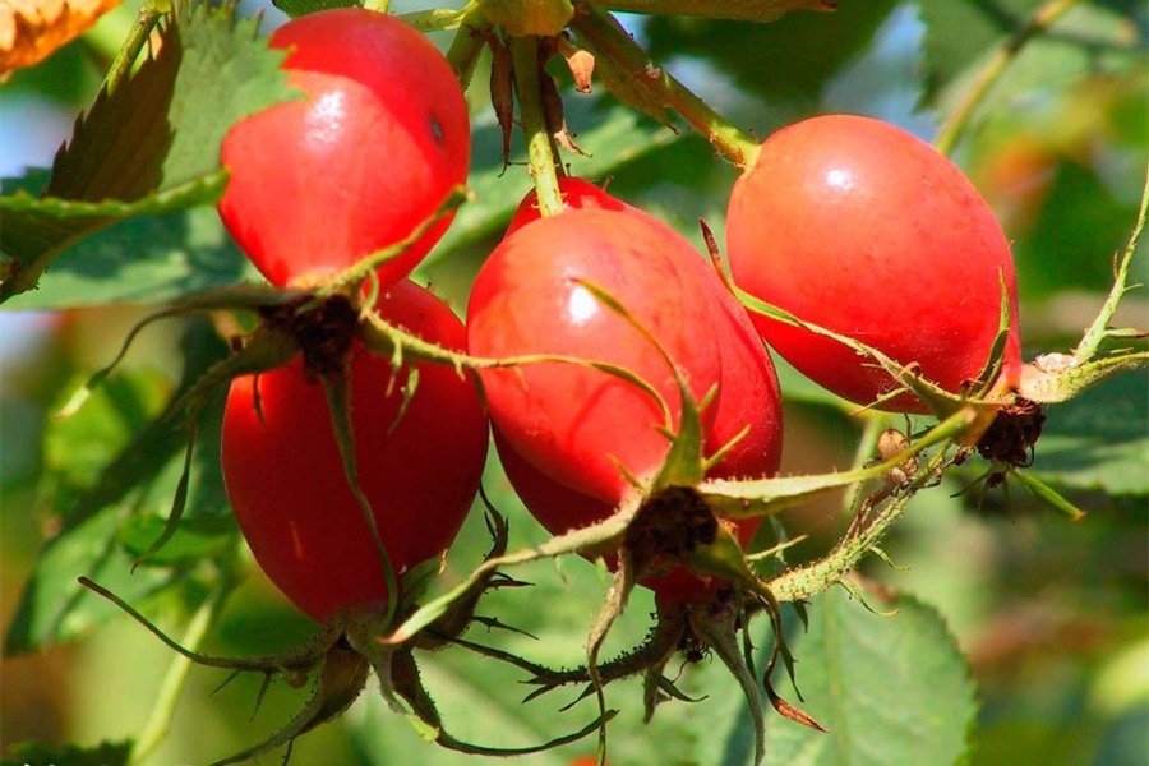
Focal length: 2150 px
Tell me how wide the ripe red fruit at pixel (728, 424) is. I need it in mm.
18 millimetres
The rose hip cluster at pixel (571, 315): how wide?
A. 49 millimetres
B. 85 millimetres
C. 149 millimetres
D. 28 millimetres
A.
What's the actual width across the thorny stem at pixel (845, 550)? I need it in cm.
0.2 centimetres
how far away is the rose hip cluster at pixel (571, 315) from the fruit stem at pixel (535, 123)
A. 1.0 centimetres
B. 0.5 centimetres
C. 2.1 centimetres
C.
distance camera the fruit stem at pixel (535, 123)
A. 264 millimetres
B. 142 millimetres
B.
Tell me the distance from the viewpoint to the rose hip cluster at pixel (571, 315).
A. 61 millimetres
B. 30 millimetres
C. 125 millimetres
C.
